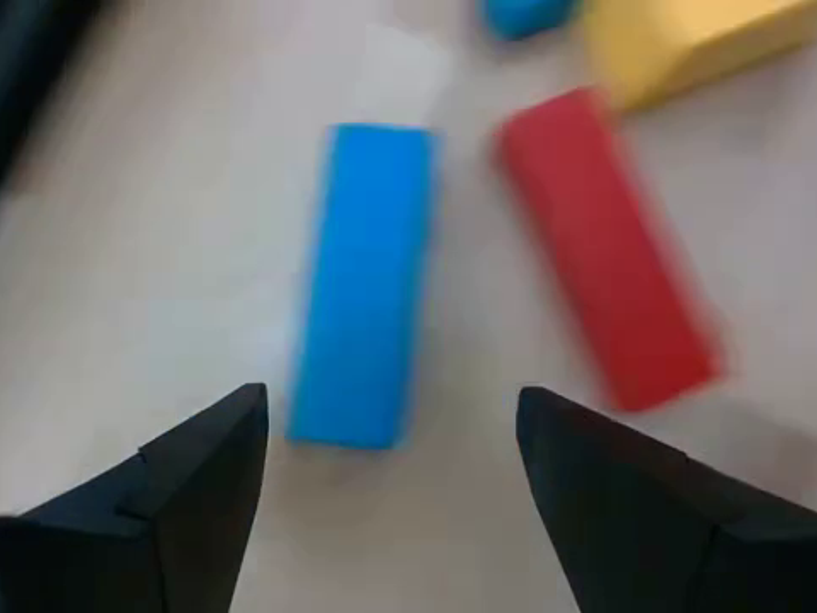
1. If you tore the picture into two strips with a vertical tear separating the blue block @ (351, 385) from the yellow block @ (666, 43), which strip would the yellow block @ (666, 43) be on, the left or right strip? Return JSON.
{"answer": "right"}
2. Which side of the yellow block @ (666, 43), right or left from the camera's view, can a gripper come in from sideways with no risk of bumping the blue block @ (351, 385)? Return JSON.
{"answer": "right"}
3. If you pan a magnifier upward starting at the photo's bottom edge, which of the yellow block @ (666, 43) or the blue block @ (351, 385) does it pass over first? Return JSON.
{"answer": "the blue block"}
